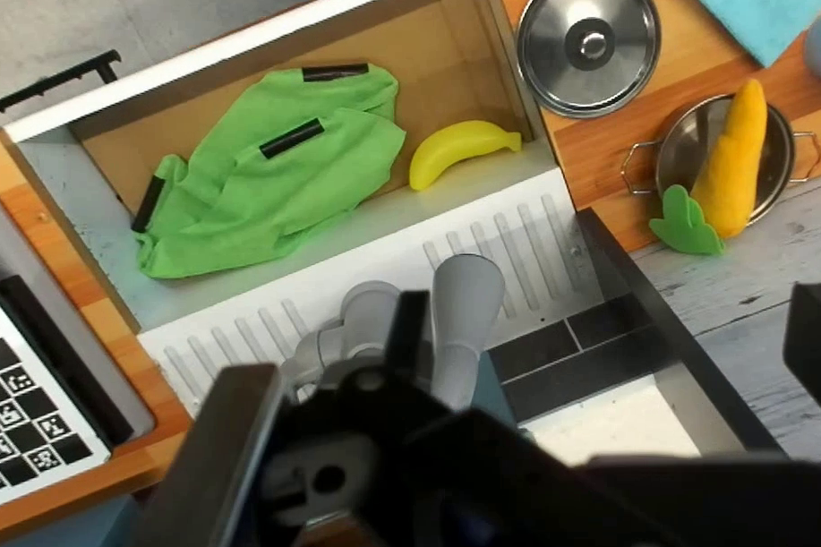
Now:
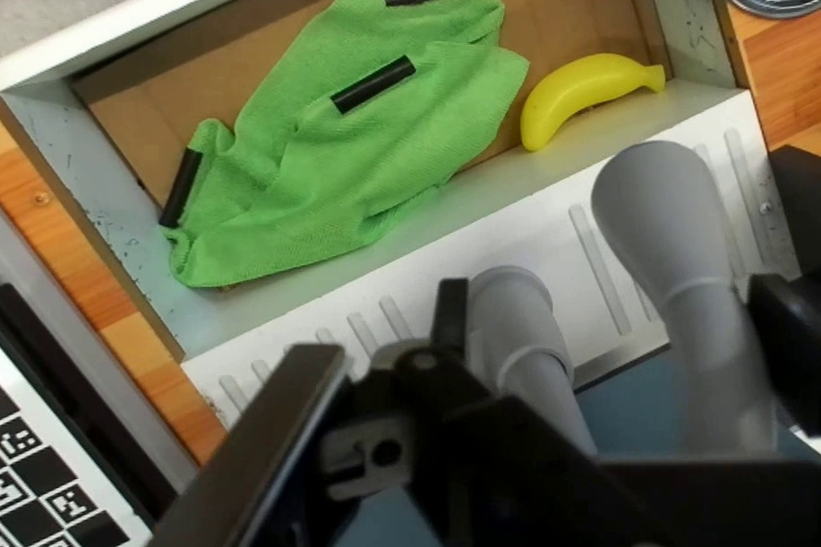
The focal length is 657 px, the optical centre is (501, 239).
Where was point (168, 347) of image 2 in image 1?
[128, 324]
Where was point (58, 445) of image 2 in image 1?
[46, 386]
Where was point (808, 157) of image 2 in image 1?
[598, 222]
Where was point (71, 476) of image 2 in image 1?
[54, 408]
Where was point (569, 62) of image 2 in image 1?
[450, 124]
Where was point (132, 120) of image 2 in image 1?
[114, 152]
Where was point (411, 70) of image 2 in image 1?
[321, 129]
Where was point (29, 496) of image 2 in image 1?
[26, 419]
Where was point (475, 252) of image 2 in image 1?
[353, 270]
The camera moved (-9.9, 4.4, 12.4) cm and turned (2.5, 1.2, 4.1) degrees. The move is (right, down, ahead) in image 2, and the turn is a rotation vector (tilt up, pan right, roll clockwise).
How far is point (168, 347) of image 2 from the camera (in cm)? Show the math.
Same point in image 1: (128, 324)
Lens distortion: small
Corrected for the turn = (128, 324) rotated by (-2.5, -1.2, -4.1) degrees = (115, 382)
Shift in x = 115 − 168 = -53 px
Pixels from centre = 115 − 501 = -386 px
Depth = (focal length × move right − pixels from centre × move ahead) / shift = (657 × (-9.9) − (-386) × 12.4) / (-53) = (-6504.3 − (-4786.4)) / (-53) = -1717.9 / (-53) = 32.4 cm
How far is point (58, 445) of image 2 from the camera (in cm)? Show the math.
Same point in image 1: (46, 386)
Lens distortion: small
Corrected for the turn = (46, 386) rotated by (-2.5, -1.2, -4.1) degrees = (33, 453)
Shift in x = 33 − 58 = -25 px
Pixels from centre = 33 − 501 = -468 px
Depth = (focal length × move right − pixels from centre × move ahead) / shift = (657 × (-9.9) − (-468) × 12.4) / (-25) = (-6504.3 − (-5803.2)) / (-25) = -701.1 / (-25) = 28.0 cm
